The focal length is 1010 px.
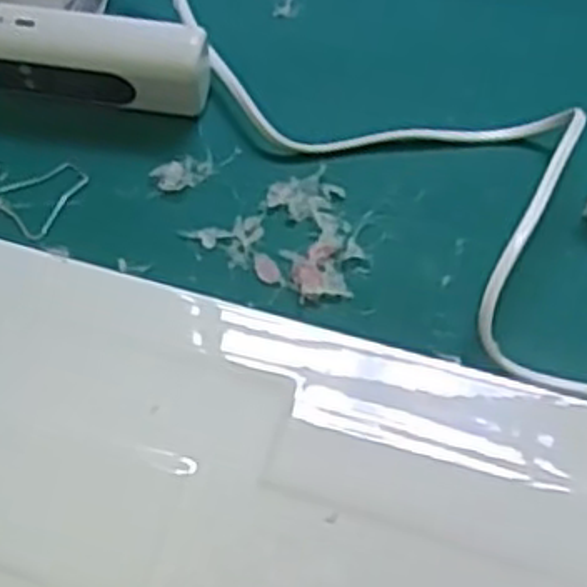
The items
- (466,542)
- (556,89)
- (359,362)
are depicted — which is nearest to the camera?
(466,542)

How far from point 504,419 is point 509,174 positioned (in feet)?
0.39

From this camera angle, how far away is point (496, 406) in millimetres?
375

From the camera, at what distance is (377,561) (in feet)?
1.11

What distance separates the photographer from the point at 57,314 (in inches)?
15.30

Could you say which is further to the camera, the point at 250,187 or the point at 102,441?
the point at 250,187

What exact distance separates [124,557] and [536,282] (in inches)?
7.61

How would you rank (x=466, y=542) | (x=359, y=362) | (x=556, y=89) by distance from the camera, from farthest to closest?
1. (x=556, y=89)
2. (x=359, y=362)
3. (x=466, y=542)

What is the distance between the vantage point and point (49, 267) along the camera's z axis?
0.40 meters

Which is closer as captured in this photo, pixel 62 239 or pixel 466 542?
pixel 466 542

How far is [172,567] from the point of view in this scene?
0.33m

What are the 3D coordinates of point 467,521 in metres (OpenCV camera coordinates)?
(0.059, 0.078, 0.349)

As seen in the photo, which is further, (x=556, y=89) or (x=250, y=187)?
(x=556, y=89)

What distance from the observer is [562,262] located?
41.6 centimetres

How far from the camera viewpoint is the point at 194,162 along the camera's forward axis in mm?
440

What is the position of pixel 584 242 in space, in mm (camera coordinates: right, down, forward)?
(116, -20, 422)

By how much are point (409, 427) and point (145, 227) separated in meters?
0.14

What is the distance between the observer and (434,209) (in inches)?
17.07

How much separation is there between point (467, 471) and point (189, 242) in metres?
0.14

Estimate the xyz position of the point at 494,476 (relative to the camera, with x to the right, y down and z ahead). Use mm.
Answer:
(70, 64, 360)

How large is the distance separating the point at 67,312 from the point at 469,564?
176 millimetres

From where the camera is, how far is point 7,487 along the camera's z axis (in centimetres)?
34.7

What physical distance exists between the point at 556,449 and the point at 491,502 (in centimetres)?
3.2
